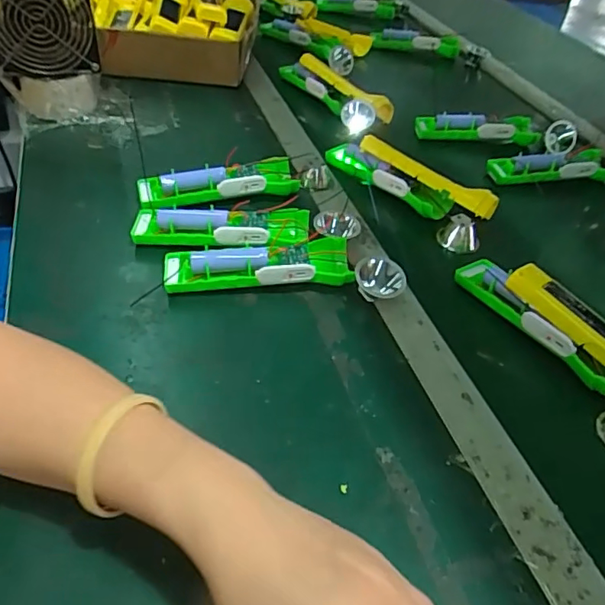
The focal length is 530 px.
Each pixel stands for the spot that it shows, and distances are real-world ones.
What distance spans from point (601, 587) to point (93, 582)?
29.2 cm

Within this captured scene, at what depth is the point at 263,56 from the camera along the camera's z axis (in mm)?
1003

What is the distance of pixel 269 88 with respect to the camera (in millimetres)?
781

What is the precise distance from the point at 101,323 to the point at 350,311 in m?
0.206

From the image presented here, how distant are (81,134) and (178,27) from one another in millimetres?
213

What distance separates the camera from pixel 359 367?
0.420 meters

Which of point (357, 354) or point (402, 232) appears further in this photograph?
point (402, 232)

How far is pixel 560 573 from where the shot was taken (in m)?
0.317

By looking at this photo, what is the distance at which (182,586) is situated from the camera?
0.296 m

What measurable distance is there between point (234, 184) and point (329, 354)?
217 mm

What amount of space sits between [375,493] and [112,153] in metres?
0.485

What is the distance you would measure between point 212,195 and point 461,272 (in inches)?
10.13

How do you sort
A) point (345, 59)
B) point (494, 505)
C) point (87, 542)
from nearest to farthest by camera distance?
point (87, 542)
point (494, 505)
point (345, 59)

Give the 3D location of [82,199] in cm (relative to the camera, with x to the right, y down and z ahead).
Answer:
(-22.8, -10.6, 55.1)

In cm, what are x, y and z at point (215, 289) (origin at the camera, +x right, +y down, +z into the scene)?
(-7.5, -1.1, 46.1)

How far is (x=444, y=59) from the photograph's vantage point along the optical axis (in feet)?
3.221

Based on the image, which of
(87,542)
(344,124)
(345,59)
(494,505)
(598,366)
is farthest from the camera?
(345,59)

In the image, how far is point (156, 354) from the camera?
1.352 feet

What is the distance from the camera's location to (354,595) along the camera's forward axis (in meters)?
0.215

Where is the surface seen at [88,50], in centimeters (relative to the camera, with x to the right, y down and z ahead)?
(-25.2, -29.5, 62.7)

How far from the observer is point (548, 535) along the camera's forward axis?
0.334 meters

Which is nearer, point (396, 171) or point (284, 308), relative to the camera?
point (284, 308)

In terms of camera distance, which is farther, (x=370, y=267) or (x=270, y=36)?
(x=270, y=36)
